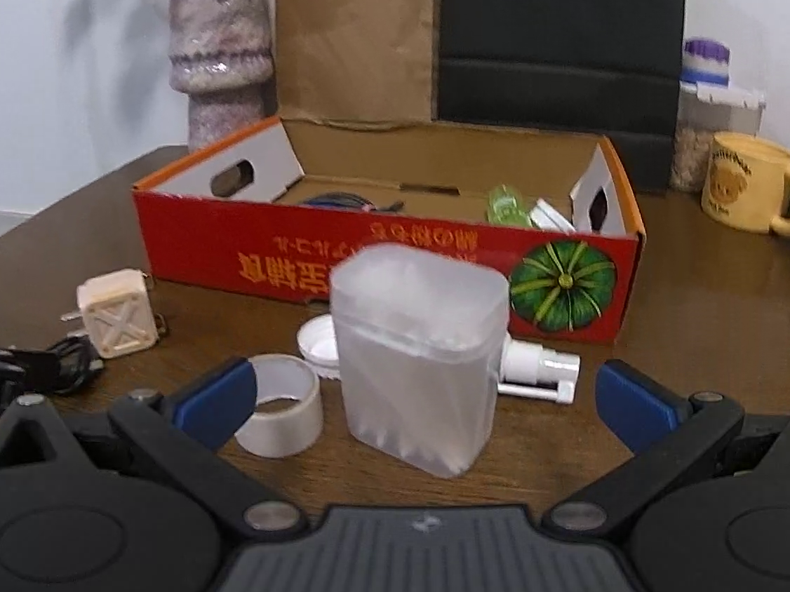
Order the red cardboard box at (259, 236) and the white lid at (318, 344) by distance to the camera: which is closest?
The white lid is closer.
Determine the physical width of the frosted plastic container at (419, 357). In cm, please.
About 6 cm.
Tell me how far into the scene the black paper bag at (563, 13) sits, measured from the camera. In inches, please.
Looks like 19 in.
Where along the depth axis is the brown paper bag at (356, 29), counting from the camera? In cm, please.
I'd say 56 cm.
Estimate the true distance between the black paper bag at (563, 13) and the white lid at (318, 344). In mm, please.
About 403 mm apart.
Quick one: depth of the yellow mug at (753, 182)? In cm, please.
About 43 cm from the camera.
